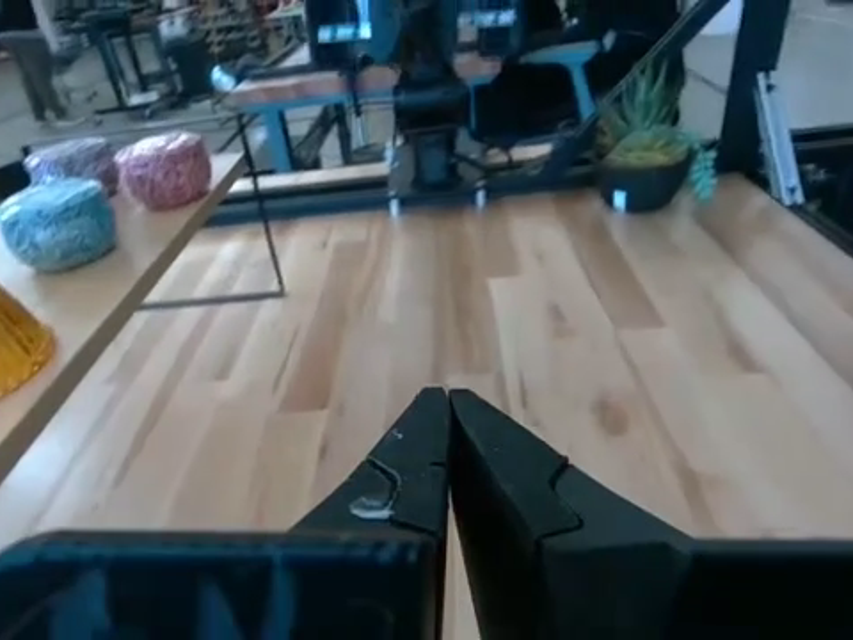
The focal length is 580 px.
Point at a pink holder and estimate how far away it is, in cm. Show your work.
Pixel: (162, 162)
Endpoints: (121, 182), (208, 161)
Size in the image = √((208 − 121)² + (182 − 161)²) = 89 px
Physical size ≈ 6.0 cm
Distance = focal length × physical size / size in the image = 580 × 6.0 / 89 = 39.1 cm
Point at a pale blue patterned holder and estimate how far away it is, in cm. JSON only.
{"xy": [55, 219], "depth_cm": 32.3}
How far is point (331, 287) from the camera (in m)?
0.59
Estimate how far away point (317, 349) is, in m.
0.50
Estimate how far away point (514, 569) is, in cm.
6.6
